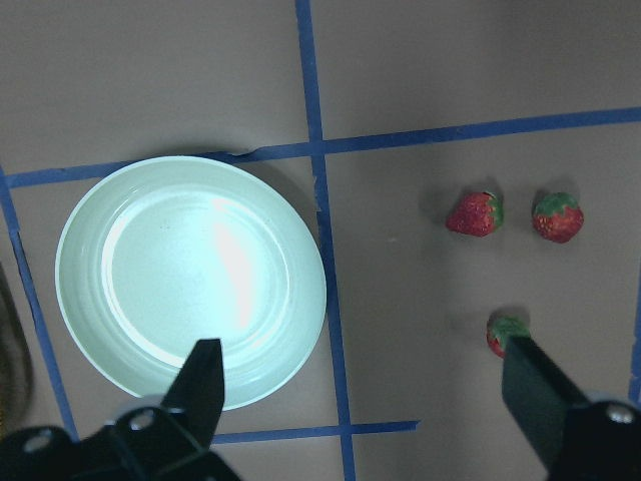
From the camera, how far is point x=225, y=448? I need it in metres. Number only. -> 0.407
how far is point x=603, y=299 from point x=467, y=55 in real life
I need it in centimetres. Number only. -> 21.1
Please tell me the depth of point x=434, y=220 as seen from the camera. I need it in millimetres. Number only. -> 345
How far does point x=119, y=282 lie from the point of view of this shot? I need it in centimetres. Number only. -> 35.6
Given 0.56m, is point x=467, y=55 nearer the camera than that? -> Yes
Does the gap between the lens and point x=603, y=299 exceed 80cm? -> No
